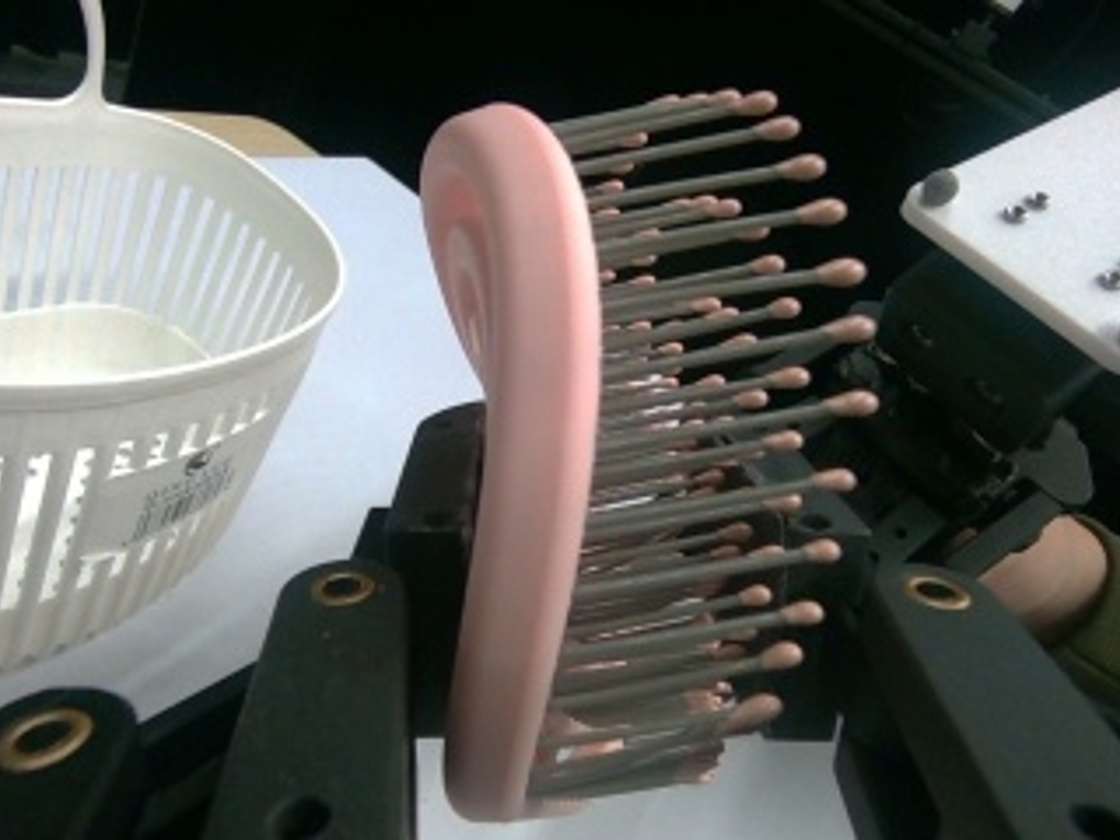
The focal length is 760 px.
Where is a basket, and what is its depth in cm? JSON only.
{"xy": [64, 278], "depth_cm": 25.1}
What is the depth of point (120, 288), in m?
0.267
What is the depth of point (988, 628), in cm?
6.6
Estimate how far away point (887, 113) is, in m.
1.125
